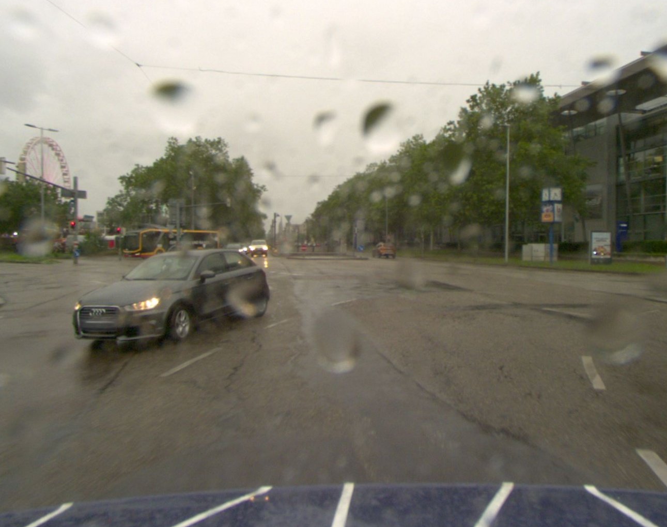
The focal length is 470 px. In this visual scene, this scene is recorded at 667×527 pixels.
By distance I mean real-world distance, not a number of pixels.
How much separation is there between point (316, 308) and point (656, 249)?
38.2 m

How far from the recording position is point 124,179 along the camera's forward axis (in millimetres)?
63948

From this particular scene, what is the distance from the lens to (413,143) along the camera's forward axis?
69914 mm

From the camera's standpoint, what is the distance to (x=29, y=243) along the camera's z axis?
209 feet

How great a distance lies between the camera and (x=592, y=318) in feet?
29.9

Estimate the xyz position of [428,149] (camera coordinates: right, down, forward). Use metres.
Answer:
(11.93, -14.22, 57.33)

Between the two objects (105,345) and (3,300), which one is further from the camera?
(3,300)

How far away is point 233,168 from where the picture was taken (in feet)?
221

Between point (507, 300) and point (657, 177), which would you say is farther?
point (657, 177)

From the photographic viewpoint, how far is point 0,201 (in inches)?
2002

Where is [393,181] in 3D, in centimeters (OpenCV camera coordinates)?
(965, -1289, 7290)

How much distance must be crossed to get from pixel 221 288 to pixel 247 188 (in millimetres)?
60293

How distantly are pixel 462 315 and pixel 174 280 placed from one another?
5.72 meters

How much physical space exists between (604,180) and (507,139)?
2659cm

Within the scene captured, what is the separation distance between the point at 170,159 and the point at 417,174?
32013 millimetres

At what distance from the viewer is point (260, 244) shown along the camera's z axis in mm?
55464

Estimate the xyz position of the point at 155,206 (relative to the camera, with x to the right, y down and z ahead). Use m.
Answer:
(-23.48, -7.68, 63.27)

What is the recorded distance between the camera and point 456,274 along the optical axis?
19501 mm

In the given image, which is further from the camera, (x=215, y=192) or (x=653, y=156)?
(x=215, y=192)

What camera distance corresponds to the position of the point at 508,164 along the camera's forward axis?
4055 cm

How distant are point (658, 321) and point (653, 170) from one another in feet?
184

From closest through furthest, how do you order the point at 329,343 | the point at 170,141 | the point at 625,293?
the point at 329,343
the point at 625,293
the point at 170,141

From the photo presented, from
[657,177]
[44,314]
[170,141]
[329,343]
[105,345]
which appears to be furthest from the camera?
[170,141]
